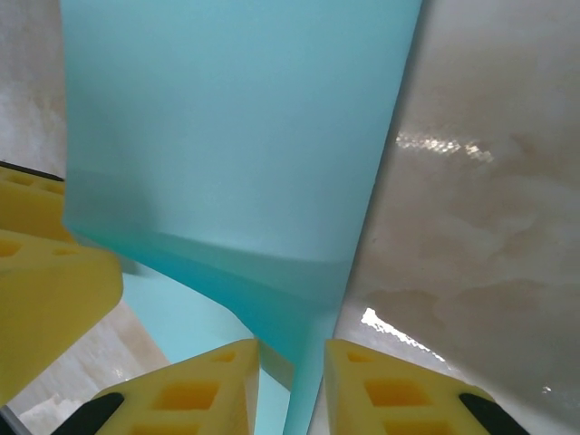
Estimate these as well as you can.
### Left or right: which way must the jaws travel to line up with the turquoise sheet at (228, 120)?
left

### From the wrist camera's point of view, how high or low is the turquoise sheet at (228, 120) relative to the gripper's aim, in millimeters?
up by 52

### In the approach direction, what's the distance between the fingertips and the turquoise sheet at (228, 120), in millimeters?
48

